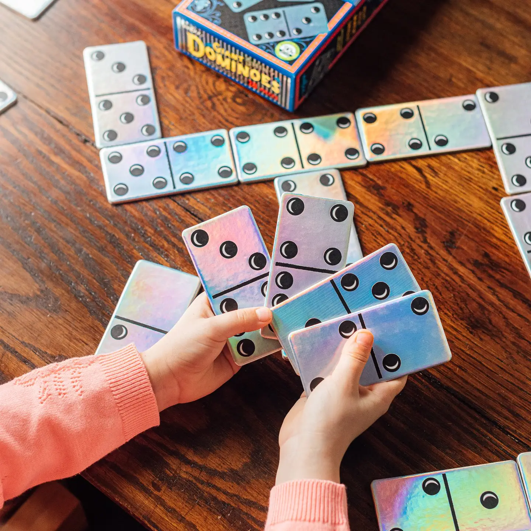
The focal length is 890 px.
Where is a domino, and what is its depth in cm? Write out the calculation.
Pixel: (390, 347)
Edge pixels: (294, 356), (441, 329)
Apparent size = sqrt((441 - 294)**2 + (356 - 329)**2) = 149 px
True size ~ 8.6 cm
Depth = focal length * true size / apparent size = 890 * 8.6 / 149 = 51.4 cm
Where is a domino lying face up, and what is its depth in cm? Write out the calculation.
Pixel: (233, 272)
Edge pixels: (219, 216), (254, 359)
Apparent size = sqrt((254 - 219)**2 + (359 - 216)**2) = 147 px
True size ~ 8.9 cm
Depth = focal length * true size / apparent size = 890 * 8.9 / 147 = 53.9 cm
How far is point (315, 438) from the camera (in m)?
0.498
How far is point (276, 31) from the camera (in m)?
0.600
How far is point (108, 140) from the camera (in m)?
0.612
